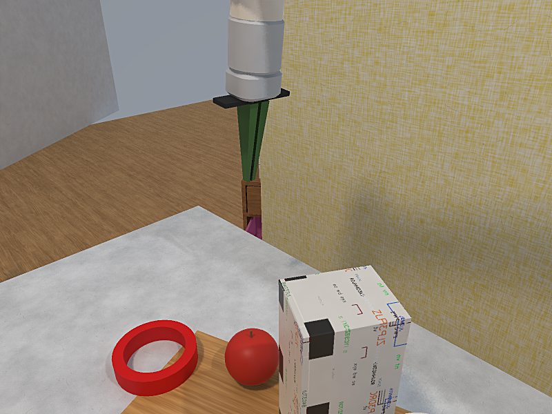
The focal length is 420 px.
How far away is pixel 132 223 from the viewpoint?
259.4 cm

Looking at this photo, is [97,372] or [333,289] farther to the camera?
[97,372]

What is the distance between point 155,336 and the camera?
568 millimetres

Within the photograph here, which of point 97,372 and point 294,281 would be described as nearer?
point 294,281

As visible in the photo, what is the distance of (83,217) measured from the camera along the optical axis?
2670 mm

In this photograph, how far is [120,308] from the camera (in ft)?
2.072

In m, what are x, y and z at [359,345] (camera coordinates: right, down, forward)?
(0.061, 0.100, 0.306)

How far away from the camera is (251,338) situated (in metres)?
0.492

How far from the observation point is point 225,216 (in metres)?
2.673

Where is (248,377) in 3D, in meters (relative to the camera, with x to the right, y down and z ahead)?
(-0.031, 0.192, 0.478)

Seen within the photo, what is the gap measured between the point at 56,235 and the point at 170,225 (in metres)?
1.947

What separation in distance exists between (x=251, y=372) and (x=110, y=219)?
7.855ft

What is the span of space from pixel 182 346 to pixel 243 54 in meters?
0.376

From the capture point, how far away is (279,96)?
0.511 metres

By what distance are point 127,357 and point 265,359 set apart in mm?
188

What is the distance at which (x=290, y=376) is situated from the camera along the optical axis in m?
0.344

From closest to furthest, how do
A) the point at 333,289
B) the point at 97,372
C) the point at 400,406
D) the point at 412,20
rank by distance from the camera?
the point at 333,289
the point at 400,406
the point at 97,372
the point at 412,20

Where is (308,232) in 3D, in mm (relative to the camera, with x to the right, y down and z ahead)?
(76, 60, 1001)

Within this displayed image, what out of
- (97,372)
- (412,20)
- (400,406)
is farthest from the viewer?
(412,20)

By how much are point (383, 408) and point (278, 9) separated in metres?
0.387

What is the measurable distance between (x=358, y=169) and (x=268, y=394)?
1.570 feet

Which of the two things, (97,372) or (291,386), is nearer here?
(291,386)

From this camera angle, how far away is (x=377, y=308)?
1.032 feet
